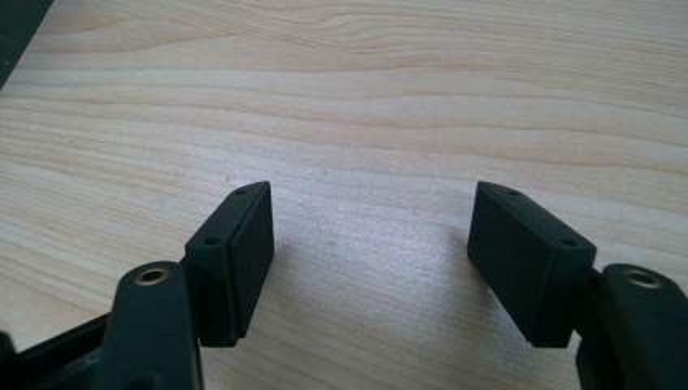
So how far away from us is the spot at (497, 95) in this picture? Approximately 13.6 cm.
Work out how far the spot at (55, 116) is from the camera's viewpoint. Approximately 13.7 cm.
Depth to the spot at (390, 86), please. Approximately 13.9 cm.
